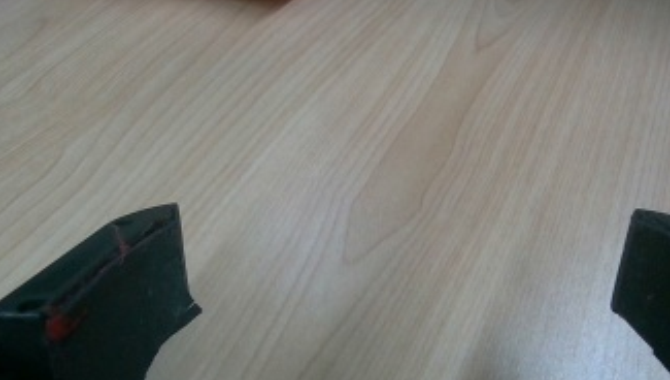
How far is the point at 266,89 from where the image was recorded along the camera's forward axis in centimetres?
20.6

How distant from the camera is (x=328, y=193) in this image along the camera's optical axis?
166mm

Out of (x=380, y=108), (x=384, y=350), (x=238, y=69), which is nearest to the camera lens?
(x=384, y=350)

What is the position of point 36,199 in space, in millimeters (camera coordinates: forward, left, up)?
(177, 114, -4)

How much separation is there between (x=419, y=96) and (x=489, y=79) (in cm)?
3.3

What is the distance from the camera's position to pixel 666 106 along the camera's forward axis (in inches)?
7.05

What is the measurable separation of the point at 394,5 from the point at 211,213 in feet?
0.499

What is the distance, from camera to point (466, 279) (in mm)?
140

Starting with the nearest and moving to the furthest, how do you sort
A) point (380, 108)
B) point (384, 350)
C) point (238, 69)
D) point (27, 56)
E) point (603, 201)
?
1. point (384, 350)
2. point (603, 201)
3. point (380, 108)
4. point (238, 69)
5. point (27, 56)

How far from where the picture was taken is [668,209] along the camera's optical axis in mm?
148

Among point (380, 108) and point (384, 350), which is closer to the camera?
point (384, 350)

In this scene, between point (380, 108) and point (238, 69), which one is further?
point (238, 69)

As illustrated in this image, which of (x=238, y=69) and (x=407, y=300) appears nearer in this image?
(x=407, y=300)

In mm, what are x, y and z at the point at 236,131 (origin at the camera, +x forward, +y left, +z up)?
(191, 41, 24)

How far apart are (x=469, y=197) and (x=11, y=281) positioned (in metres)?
0.160

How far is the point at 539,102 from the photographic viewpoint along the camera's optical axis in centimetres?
18.6

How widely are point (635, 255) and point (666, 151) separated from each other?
0.366 feet

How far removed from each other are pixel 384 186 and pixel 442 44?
0.092m

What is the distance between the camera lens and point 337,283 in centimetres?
14.3

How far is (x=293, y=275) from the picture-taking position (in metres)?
0.146

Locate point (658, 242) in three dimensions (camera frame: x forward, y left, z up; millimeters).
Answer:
(76, -58, -9)

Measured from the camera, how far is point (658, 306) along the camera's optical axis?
76 mm

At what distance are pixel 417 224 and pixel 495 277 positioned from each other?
0.103ft
